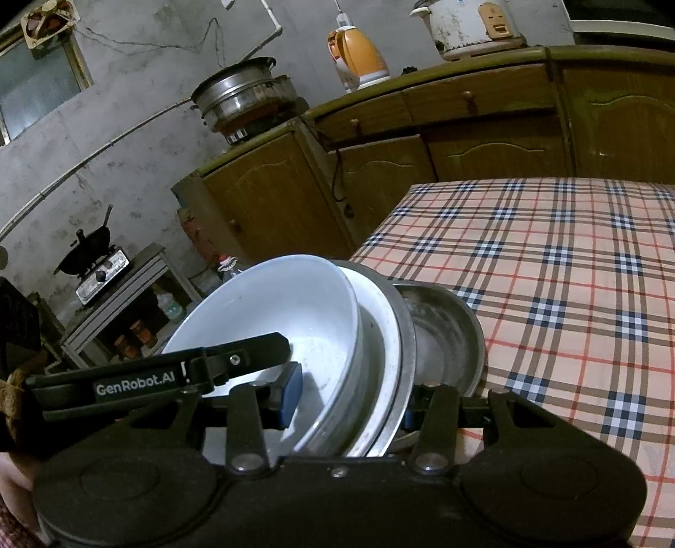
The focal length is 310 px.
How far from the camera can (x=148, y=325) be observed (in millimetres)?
1274

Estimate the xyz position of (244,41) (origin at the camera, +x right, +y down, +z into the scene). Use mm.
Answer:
(-550, -1472, 1313)

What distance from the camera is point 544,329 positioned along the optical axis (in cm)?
26.9

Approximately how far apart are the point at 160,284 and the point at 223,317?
132.5cm

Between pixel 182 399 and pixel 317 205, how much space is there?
43.19 inches

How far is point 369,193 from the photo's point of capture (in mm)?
1007

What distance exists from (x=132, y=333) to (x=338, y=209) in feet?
3.522

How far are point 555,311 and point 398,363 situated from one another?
269 millimetres

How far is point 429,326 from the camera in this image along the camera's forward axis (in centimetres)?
32.8

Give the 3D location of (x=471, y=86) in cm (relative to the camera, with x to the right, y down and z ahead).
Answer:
(29.5, -46.6, 54.2)

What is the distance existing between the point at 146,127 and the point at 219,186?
3.706 feet

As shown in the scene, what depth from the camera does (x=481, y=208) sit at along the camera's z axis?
482 millimetres

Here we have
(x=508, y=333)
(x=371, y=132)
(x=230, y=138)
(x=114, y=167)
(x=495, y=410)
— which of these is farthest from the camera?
(x=114, y=167)

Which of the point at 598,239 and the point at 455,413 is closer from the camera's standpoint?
the point at 455,413

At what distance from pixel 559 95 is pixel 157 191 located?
203.4cm

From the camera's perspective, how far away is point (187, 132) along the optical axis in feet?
5.634

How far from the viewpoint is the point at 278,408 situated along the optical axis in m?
0.095

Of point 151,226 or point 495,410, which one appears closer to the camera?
point 495,410

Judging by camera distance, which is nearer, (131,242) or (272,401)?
(272,401)

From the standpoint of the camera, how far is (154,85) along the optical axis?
144.0 centimetres

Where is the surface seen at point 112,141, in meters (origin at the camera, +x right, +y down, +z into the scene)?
(-1.376, -0.930, 1.364)

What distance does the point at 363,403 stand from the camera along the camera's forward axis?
0.333ft

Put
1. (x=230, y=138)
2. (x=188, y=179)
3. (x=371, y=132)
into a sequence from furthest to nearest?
1. (x=188, y=179)
2. (x=230, y=138)
3. (x=371, y=132)
